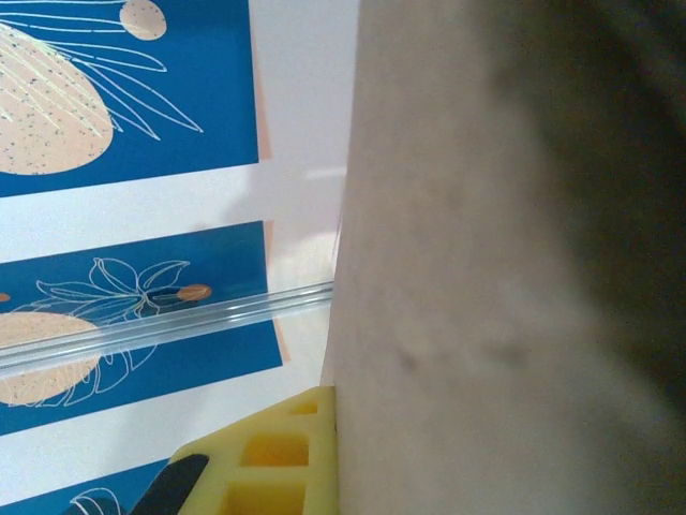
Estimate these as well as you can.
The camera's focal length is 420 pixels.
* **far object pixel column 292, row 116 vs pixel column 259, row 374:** pixel column 259, row 374
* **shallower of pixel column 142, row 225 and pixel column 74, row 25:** pixel column 74, row 25
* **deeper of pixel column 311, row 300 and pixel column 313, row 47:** pixel column 311, row 300
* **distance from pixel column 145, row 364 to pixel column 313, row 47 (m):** 0.651
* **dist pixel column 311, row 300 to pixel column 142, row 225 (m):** 0.399
